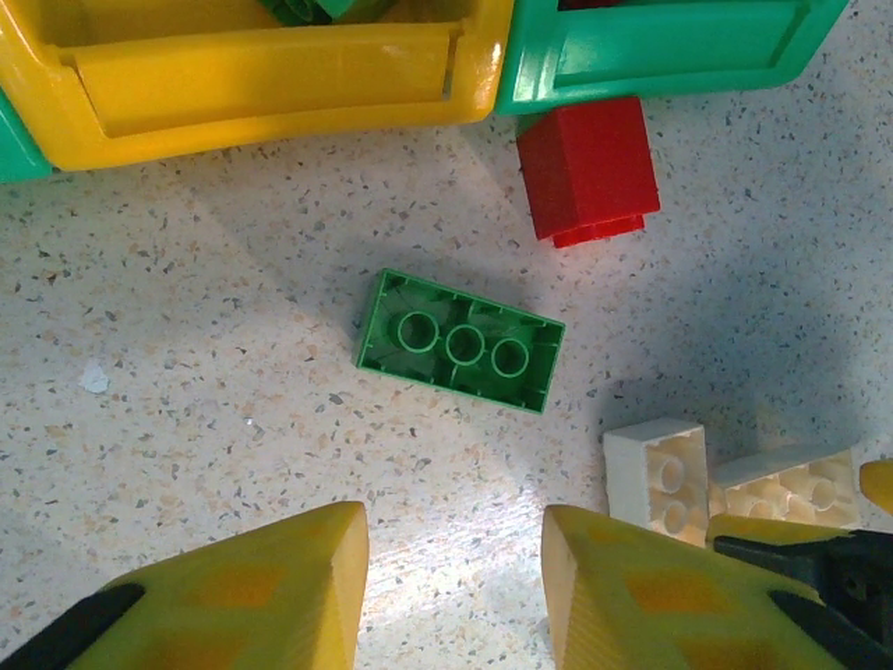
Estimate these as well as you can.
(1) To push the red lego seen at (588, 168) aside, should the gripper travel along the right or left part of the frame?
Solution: right
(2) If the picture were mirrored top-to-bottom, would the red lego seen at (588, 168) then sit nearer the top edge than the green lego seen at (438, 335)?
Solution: no
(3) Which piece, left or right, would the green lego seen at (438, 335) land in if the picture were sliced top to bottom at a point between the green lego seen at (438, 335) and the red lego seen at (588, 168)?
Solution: left
